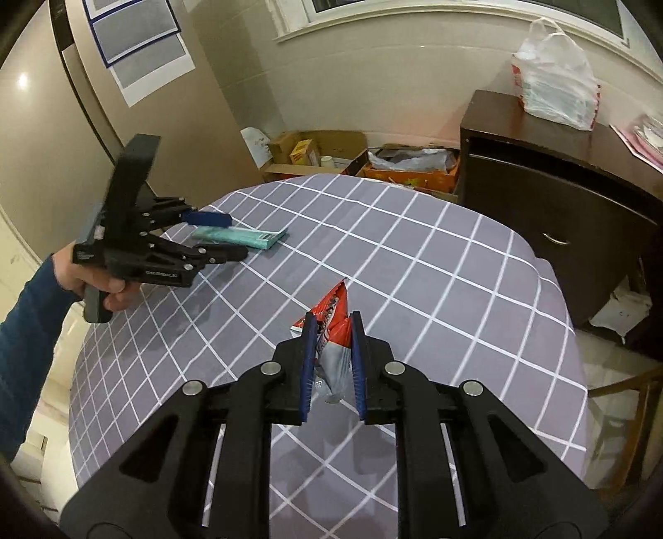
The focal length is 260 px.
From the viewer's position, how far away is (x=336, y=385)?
10.1 centimetres

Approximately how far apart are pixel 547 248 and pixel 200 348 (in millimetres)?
746

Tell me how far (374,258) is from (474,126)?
46.0cm

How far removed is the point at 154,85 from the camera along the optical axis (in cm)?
54.7

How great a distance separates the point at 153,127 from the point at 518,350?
99.2 centimetres

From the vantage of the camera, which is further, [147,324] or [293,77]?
[293,77]

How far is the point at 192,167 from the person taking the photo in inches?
31.48

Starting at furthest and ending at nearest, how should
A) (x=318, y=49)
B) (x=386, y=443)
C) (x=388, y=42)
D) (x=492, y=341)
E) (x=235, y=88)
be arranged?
(x=235, y=88) → (x=318, y=49) → (x=388, y=42) → (x=492, y=341) → (x=386, y=443)

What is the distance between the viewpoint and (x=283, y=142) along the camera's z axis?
1149 millimetres

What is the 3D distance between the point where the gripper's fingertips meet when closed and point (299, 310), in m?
0.066

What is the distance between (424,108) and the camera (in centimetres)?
82.1

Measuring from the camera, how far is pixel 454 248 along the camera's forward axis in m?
0.188

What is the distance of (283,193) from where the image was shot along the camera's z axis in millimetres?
300

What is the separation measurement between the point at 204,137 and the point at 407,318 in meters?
0.960

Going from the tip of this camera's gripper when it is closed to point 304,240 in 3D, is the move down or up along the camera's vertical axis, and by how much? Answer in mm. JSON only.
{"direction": "up", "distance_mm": 50}

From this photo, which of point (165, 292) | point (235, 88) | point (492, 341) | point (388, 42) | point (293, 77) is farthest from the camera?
point (235, 88)

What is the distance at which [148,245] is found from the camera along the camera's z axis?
0.580 ft

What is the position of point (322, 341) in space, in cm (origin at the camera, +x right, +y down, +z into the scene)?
(-0.5, 3.9, 11.1)

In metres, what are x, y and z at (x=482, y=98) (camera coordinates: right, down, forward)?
(0.437, -0.458, 0.550)

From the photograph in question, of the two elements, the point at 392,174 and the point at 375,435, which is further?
the point at 392,174

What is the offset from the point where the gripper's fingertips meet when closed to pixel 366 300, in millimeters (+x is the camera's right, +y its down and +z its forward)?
(23, -5, 51)

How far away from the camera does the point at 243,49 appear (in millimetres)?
960

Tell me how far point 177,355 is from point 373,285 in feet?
0.599

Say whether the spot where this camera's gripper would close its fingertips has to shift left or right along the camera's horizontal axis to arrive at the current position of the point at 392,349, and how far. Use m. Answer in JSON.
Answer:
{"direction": "right", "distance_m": 0.036}

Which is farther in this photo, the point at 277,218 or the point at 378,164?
the point at 378,164

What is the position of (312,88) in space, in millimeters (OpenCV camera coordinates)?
(-96, -781, 1010)

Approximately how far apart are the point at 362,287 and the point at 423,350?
65mm
